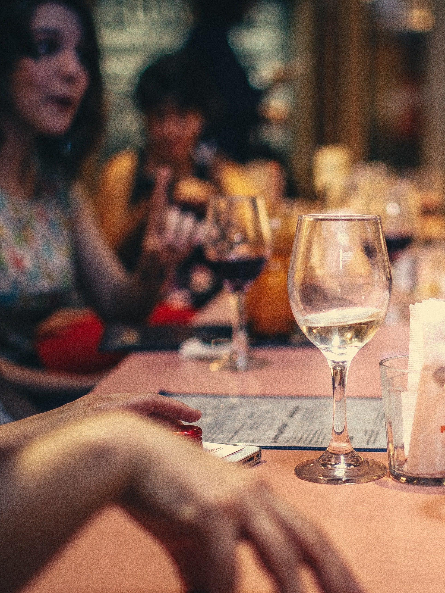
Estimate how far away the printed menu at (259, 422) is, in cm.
92.4
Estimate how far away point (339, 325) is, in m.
0.76
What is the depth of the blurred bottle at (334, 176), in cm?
314.3
